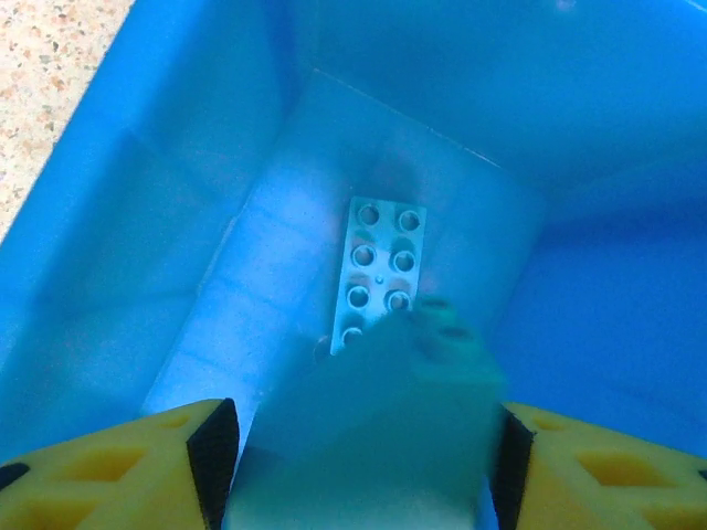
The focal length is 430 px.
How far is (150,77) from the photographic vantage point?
79mm

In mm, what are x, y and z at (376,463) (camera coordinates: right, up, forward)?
(4, -35, 76)

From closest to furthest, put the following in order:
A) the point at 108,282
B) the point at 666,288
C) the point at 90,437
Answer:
the point at 90,437 → the point at 108,282 → the point at 666,288

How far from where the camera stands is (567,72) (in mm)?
120

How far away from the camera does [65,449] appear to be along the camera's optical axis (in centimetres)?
6.7

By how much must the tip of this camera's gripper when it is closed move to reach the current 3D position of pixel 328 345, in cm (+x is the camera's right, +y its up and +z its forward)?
(-1.2, -0.1, 9.3)

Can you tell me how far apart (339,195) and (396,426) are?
130 mm

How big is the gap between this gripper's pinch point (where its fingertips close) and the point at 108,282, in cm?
6.4

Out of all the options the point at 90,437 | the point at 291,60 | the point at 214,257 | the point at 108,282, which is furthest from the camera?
the point at 214,257

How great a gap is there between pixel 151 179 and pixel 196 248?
55 millimetres

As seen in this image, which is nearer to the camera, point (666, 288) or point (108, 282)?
point (108, 282)

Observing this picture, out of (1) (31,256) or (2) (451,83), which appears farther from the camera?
(2) (451,83)

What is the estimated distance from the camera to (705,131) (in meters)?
0.115

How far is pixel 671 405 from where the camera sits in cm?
10.1

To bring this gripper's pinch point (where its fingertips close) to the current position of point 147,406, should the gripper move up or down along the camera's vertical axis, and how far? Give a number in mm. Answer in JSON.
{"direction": "down", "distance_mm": 25}

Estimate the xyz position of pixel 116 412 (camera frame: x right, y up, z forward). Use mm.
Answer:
(-81, -51, 146)

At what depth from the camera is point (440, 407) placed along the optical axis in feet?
0.241

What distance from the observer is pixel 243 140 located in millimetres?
140

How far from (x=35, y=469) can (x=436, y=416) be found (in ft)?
0.202

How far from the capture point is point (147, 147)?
0.282 feet

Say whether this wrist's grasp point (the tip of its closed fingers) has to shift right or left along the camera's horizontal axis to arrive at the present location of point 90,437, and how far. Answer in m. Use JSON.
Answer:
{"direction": "left", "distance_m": 0.045}

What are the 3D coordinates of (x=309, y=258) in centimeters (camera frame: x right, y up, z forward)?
(-1.9, 0.2, 18.7)

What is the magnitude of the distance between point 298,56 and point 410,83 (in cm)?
4.3

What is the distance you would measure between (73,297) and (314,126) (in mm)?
129

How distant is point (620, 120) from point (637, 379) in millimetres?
75

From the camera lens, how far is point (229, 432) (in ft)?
0.290

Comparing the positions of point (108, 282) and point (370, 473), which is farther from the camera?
point (108, 282)
